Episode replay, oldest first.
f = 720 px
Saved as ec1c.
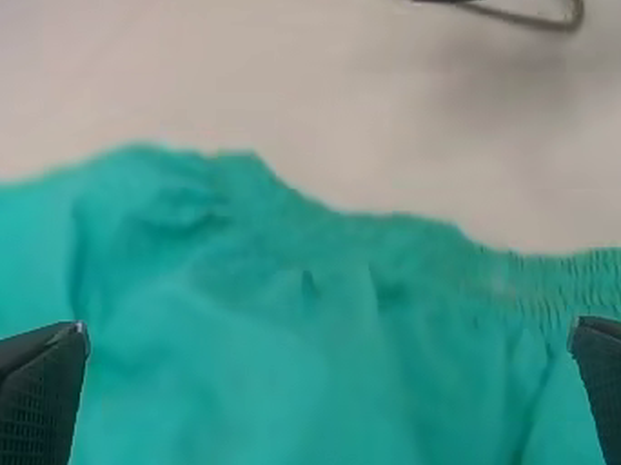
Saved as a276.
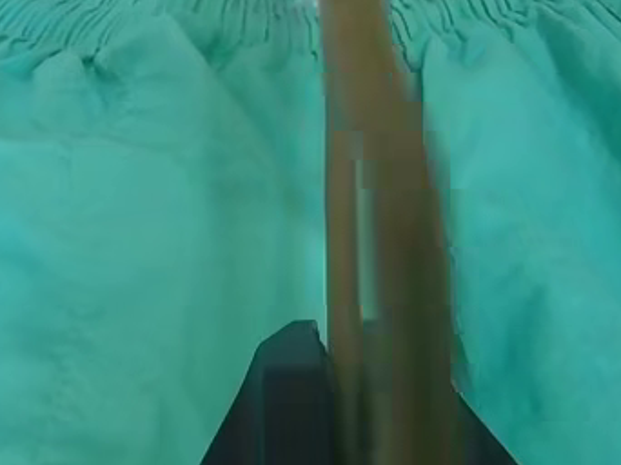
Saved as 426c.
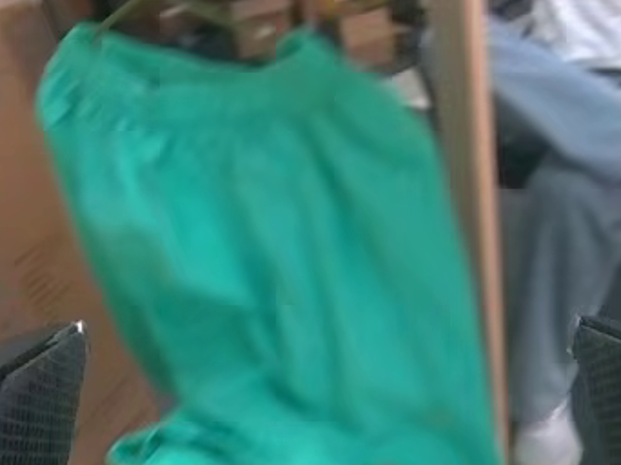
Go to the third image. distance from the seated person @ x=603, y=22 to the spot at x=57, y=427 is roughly 47.3 inches
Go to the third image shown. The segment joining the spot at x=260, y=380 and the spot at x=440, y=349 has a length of 4.1 inches.
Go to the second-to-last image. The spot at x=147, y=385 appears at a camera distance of 5.3 inches.
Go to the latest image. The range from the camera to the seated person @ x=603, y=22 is 44.7 inches.
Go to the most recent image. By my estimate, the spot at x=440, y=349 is 14.8 inches from the camera.
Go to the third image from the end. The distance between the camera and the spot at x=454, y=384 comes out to 8.1 inches.
